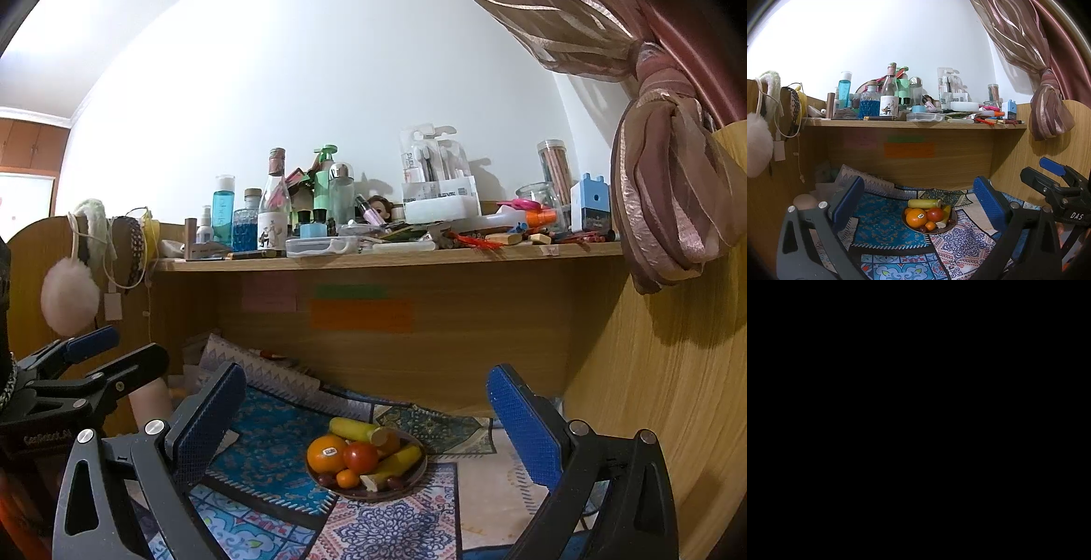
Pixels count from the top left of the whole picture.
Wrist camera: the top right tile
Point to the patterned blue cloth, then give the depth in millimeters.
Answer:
[880, 224], 354 millimeters

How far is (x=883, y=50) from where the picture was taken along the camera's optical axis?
0.478 meters

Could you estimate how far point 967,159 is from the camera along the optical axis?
57.9cm

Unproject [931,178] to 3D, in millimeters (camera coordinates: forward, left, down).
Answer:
(560, -53, 176)

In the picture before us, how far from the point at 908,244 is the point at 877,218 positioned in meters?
0.159

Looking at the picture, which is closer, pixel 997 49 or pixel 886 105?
pixel 886 105

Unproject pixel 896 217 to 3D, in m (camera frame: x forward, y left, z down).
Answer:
(0.402, 0.079, 0.276)

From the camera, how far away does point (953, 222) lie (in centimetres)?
34.9

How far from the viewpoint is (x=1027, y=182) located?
0.328 ft

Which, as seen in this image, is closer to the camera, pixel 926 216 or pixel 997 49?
pixel 926 216

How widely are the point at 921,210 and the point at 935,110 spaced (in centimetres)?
30.8

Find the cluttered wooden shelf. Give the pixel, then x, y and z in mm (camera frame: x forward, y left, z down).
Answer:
[915,124], at (308, 10, -33)

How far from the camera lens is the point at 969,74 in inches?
21.85

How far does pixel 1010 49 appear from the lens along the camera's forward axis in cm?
29.1

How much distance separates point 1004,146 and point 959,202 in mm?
324

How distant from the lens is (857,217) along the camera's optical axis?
0.363 m

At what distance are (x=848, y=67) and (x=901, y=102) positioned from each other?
0.334 meters

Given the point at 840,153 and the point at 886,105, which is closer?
the point at 886,105

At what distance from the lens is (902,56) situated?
0.496 metres
